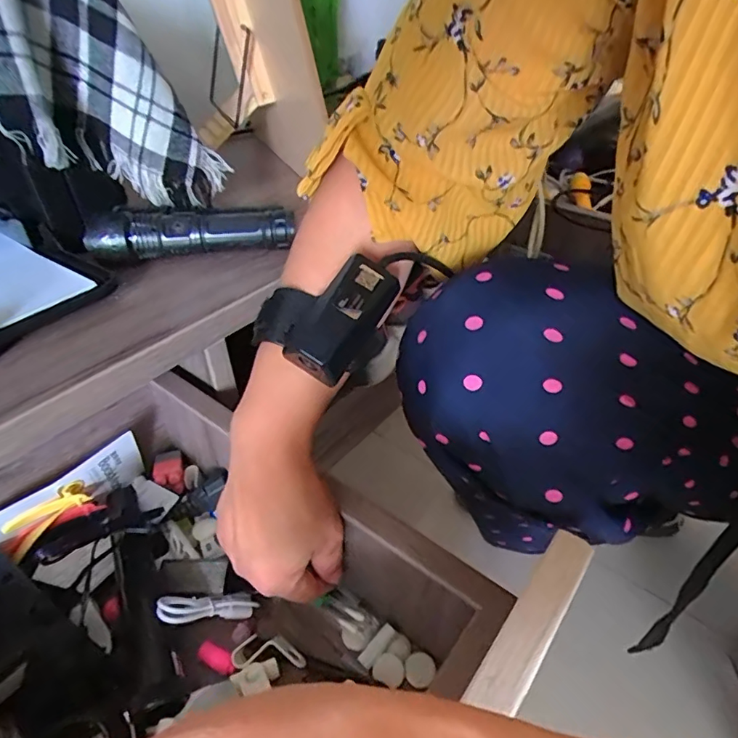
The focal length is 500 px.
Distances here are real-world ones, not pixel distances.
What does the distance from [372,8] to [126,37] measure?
2.735 ft

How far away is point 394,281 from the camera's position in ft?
0.901

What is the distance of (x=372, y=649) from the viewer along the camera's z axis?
0.340 metres

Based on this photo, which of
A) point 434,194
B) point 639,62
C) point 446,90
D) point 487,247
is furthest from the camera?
point 487,247

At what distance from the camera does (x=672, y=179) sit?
17.5 cm

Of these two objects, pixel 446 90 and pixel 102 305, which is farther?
pixel 102 305

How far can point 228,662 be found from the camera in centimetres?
33.9

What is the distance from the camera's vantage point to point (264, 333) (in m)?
0.296

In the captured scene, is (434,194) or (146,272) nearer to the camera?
(434,194)

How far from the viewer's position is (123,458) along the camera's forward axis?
1.352 ft

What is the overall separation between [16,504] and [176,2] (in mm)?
734

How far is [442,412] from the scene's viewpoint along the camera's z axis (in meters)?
0.268

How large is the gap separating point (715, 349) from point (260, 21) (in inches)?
21.38

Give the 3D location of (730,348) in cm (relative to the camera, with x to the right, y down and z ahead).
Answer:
(13.5, -0.8, 18.7)

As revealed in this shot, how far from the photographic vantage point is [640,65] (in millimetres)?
191

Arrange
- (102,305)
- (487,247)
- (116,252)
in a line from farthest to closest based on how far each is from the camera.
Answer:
(116,252), (102,305), (487,247)

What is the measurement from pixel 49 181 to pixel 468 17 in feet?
1.112

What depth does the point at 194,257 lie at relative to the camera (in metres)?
0.434

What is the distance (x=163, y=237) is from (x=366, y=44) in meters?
0.876

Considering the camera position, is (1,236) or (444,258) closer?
(444,258)

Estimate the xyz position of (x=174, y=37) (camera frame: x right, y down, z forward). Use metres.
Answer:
(-0.281, -0.480, 0.724)

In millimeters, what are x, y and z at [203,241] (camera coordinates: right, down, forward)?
(-143, -109, 429)

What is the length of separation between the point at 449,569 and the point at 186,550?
0.715 ft
